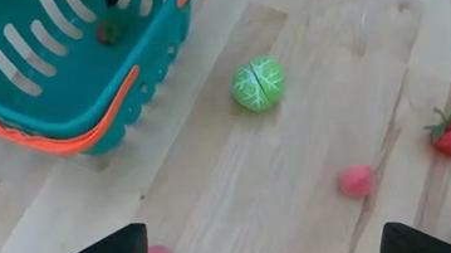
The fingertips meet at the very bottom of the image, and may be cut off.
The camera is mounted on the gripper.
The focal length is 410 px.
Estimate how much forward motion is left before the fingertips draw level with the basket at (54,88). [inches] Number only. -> 12.7
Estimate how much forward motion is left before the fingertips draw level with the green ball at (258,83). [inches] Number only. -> 11.2
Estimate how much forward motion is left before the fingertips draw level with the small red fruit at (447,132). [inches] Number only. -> 10.6
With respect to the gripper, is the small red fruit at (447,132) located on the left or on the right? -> right
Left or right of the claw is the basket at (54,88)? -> left
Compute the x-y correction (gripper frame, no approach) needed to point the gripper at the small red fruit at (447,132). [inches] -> 7.4 right, 1.4 down
